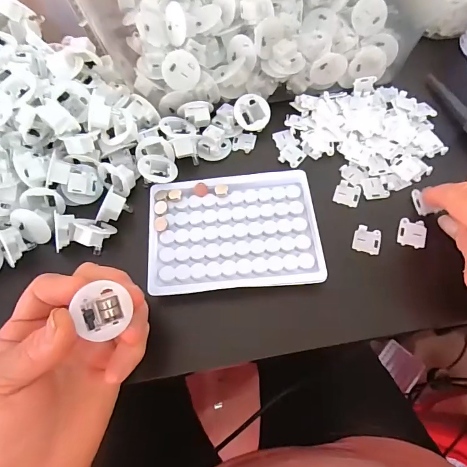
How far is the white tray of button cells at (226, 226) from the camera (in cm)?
28.8
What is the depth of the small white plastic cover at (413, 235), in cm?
28.6
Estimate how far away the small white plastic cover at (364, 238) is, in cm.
28.5
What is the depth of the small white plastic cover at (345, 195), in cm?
30.5
